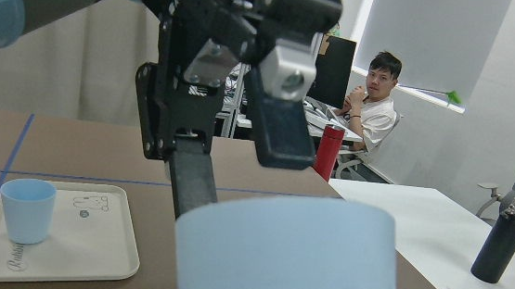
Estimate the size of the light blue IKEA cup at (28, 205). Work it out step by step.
Actual size ≈ 10.5 cm
Edge pixels: (28, 179), (28, 244)
Size in pixels = 244 - 179 = 65 px
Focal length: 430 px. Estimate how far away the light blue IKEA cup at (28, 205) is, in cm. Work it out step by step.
Distance from the camera = focal length · actual size / size in pixels = 430 · 10.5 / 65 = 69.5 cm
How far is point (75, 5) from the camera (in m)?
0.321
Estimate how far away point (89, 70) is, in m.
1.722
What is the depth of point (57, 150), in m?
1.022
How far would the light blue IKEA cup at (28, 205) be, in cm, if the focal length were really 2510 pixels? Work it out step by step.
Distance from the camera = focal length · actual size / size in pixels = 2510 · 10.5 / 65 = 405.5 cm
